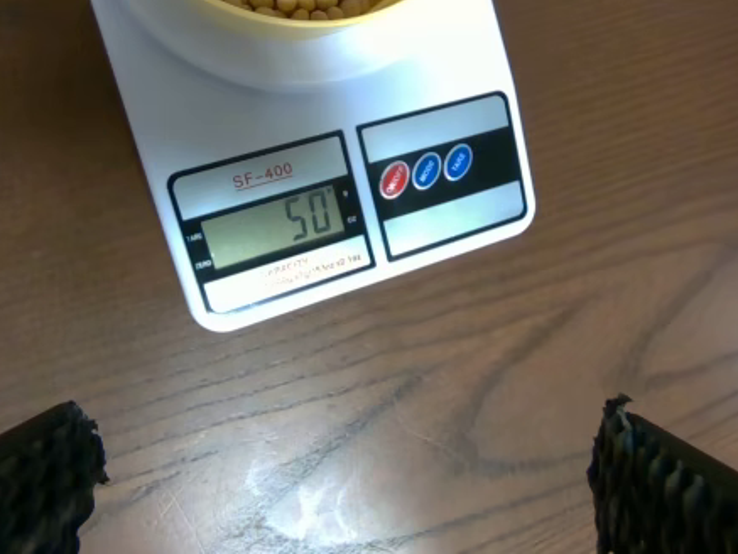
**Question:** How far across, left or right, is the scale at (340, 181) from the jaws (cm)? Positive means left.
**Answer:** +0.4

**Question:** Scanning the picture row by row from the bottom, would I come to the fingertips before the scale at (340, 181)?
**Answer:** yes

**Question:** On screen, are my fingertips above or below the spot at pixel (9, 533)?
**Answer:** above

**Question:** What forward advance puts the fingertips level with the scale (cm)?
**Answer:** 13.2

